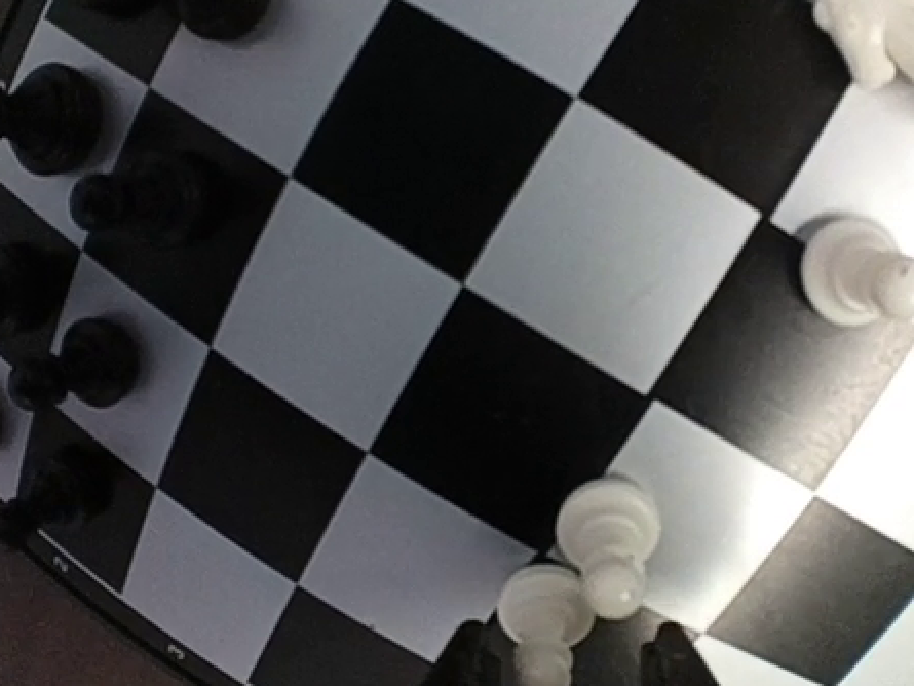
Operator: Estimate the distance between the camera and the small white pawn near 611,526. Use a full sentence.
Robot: The small white pawn near 611,526 lies at roughly 9.7 cm from the camera.
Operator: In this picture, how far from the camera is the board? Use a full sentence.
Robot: The board is at a depth of 9.7 cm.
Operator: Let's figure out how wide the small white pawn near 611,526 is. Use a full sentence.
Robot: Measured across, the small white pawn near 611,526 comes to 1.4 cm.
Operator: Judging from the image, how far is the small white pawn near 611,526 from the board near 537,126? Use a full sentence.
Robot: The straight-line distance between the small white pawn near 611,526 and the board near 537,126 is 5.9 cm.
